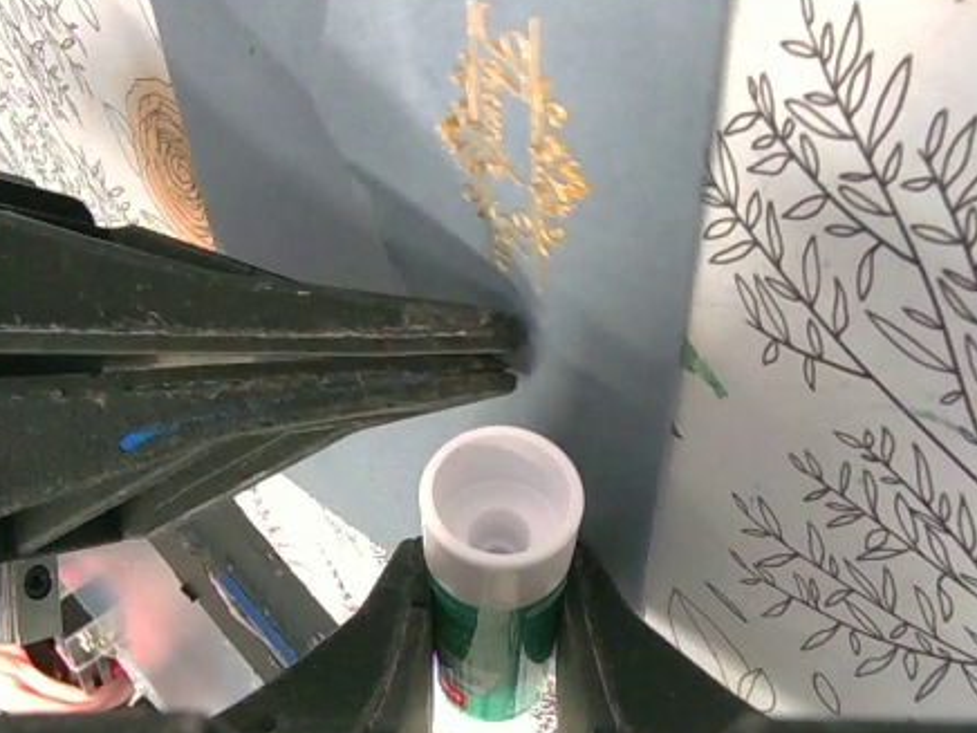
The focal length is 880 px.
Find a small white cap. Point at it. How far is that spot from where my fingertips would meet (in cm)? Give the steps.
Where the fingertips would meet: at (505, 558), depth ≈ 14.9 cm
Small white cap: at (500, 492), depth ≈ 11.2 cm
Forward = object depth - fingertip depth = 11.2 - 14.9 = -3.7 cm
Right of the fingertips ≈ 0.0 cm
Down from the fingertips ≈ -1.3 cm
Distance = √(forward² + right² + down²) = √((-3.7)² + 0.0² + (-1.3)²) = 3.9 cm
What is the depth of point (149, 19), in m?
0.15
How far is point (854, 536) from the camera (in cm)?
10.7
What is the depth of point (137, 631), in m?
0.56
